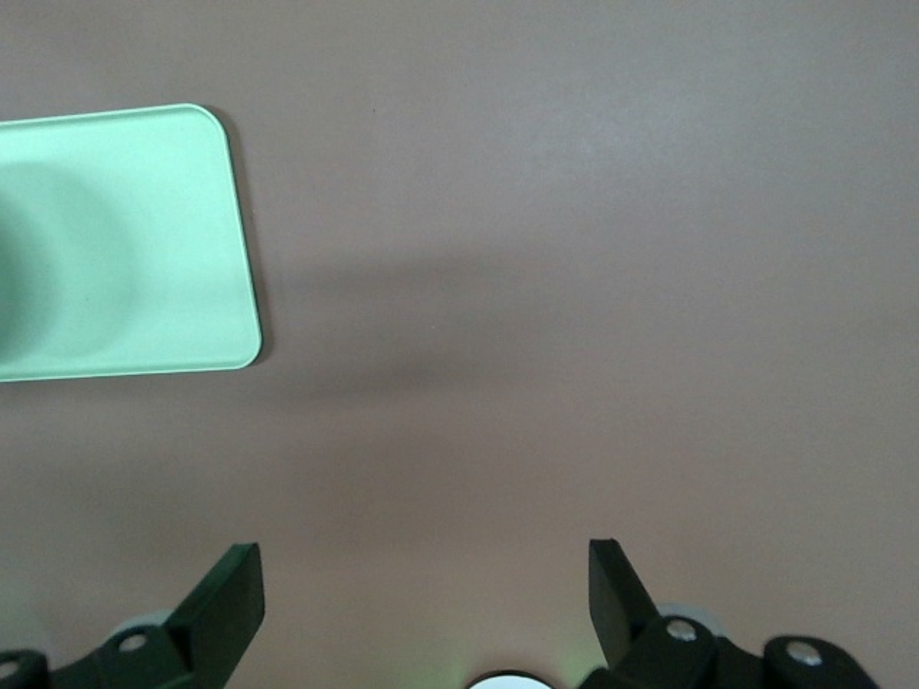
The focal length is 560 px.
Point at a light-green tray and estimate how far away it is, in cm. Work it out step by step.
Pixel: (125, 279)
Opposite edges: (117, 112), (131, 373)
Span in pixels = √((131 − 117)² + (373 − 112)²) = 261 px
Actual span ≈ 27.1 cm
Distance from the camera = focal length × actual span ÷ span in pixels = 560 × 27.1 ÷ 261 = 58.1 cm
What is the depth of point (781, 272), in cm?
52.9
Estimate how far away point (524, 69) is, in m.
0.50
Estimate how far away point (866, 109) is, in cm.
48.6
